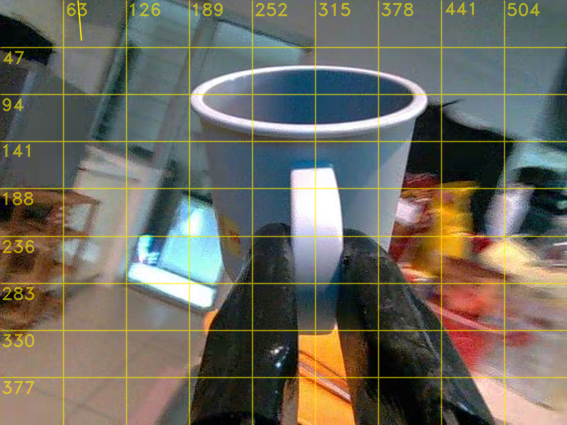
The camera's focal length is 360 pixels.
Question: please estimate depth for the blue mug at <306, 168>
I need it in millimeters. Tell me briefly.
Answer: I'd estimate 101 millimetres.

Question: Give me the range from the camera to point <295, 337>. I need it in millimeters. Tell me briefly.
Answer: I'd say 59 millimetres.

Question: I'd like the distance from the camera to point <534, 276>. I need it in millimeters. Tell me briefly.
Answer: Approximately 531 millimetres.

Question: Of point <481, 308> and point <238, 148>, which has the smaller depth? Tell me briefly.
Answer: Point <238, 148>, it seems.

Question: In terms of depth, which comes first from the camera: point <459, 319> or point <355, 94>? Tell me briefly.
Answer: Point <355, 94> is nearer.

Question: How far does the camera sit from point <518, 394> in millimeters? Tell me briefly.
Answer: It's about 502 millimetres away.

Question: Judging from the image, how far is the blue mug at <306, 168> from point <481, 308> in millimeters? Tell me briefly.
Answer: Approximately 470 millimetres.

